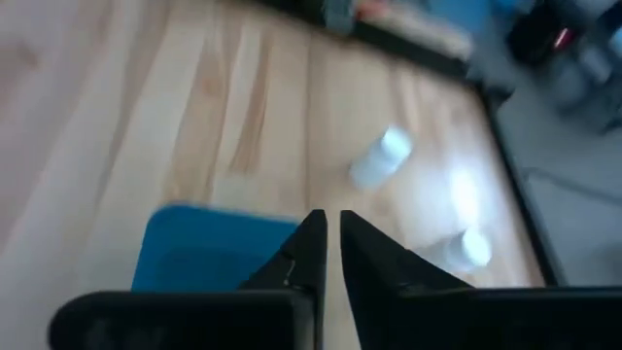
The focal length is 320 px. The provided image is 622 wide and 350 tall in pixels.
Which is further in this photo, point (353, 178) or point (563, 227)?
point (563, 227)

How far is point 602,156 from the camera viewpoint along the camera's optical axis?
2.805 meters

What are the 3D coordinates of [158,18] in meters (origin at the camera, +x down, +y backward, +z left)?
(-0.189, -0.383, 0.182)

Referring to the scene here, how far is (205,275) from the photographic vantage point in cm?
26.4

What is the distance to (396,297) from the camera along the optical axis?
57 millimetres

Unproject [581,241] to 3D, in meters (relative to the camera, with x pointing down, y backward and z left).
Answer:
(0.448, -2.056, -1.797)

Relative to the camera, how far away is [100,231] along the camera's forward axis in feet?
0.820

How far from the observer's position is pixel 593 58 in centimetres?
281.8

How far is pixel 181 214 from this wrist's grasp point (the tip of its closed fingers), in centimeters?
15.8

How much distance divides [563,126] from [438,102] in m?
3.050

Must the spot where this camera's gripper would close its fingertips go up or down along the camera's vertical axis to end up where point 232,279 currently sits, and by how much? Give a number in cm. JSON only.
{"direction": "down", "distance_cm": 7.3}

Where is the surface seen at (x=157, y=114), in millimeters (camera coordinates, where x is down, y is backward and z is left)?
(-60, -321, 153)

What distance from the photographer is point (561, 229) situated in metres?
2.033

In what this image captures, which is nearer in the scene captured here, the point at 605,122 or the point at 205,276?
the point at 205,276

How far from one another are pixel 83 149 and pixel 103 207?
0.059 metres

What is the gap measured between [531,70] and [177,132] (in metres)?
3.704

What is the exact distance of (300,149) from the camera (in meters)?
0.373

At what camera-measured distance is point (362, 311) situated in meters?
0.079

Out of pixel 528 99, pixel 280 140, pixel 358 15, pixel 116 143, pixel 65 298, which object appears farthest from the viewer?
pixel 528 99

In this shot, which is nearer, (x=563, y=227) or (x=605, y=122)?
(x=563, y=227)

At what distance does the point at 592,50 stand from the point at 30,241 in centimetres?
372.2

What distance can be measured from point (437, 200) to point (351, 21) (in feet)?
1.021

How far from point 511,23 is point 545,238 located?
3824 mm

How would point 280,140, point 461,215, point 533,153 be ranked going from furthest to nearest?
point 533,153, point 461,215, point 280,140

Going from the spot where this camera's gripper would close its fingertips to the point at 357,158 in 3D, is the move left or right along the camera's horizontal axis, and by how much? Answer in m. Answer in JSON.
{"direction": "right", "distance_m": 0.048}

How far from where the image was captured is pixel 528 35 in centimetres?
292.7

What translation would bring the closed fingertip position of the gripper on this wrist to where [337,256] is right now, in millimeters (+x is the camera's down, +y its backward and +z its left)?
(66, -215, -20)
